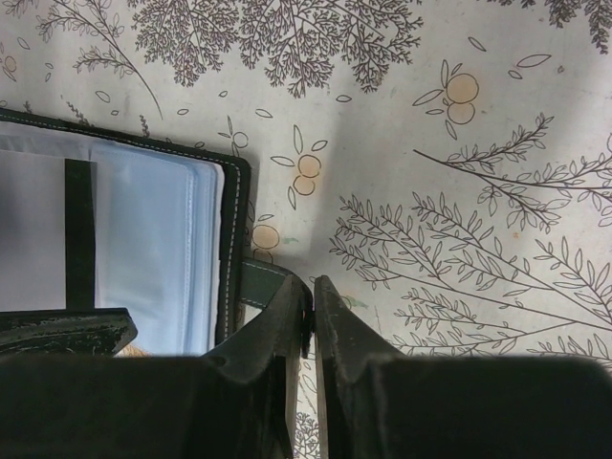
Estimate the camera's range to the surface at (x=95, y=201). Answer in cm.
18.9 cm
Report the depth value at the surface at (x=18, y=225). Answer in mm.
188 mm
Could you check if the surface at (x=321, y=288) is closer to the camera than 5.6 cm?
no
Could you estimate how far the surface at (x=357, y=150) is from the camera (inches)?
6.1 in
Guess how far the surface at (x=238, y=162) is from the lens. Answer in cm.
16.9 cm
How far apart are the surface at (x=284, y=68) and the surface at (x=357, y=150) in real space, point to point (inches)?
1.6 in
